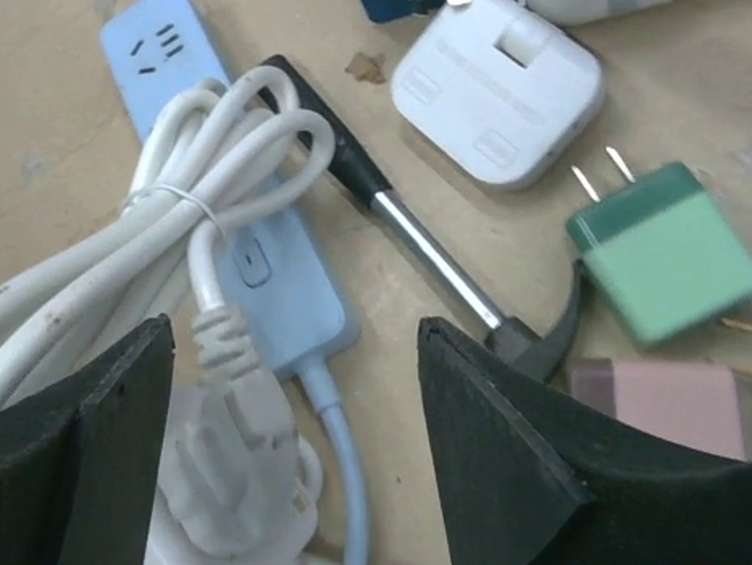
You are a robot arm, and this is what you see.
Q: Tell me: right or left, which way does the blue power strip at [157, 44] have to move to be centred across the width of the photo?
A: right
Q: Quick one: in the image, is the blue power strip at [157, 44] right of the white plug at [499, 84] or left of it?
A: left
Q: Would the gripper, opening to 6 inches, be wide enough for the white plug at [499, 84]? Yes or no?
A: yes
